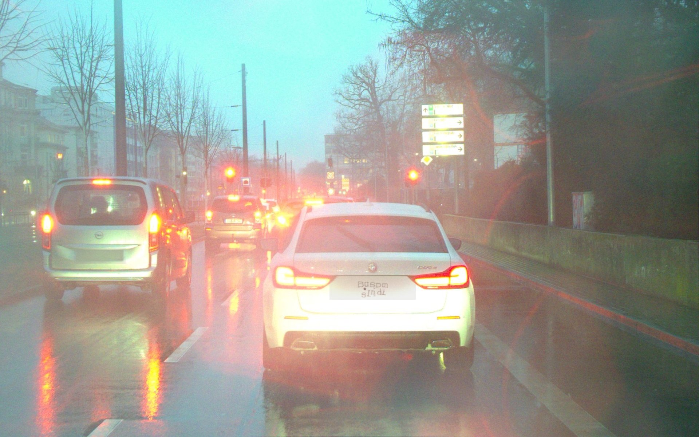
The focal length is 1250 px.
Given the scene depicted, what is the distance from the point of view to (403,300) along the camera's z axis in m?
9.98

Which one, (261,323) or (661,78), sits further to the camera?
(661,78)

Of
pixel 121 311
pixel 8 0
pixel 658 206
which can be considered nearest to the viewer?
pixel 121 311

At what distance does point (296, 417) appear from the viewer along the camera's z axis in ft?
32.3

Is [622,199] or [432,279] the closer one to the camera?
[432,279]

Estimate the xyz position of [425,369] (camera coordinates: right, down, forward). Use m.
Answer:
(0.62, 1.23, 9.91)

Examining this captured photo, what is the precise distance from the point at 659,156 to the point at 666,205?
2706mm

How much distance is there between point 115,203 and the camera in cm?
1740

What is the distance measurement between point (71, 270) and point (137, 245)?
0.96 m

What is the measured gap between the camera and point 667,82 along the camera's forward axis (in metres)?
23.9

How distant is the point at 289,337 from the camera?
32.6 ft

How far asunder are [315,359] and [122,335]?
793cm

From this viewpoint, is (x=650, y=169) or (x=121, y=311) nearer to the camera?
(x=121, y=311)

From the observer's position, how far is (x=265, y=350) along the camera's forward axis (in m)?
9.94

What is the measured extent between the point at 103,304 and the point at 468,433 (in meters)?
8.64

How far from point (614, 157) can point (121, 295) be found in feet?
38.0

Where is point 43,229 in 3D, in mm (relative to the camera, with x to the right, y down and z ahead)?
(-4218, 213, 17298)

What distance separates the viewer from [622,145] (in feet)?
83.4

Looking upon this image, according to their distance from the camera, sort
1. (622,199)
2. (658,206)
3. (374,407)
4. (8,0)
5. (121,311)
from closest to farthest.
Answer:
(374,407) < (121,311) < (8,0) < (658,206) < (622,199)

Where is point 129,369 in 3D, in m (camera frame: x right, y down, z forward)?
(-3.03, 2.15, 17.31)

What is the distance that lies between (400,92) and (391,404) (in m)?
43.6

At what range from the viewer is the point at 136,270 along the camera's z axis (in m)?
17.4

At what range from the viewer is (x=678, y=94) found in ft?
77.6
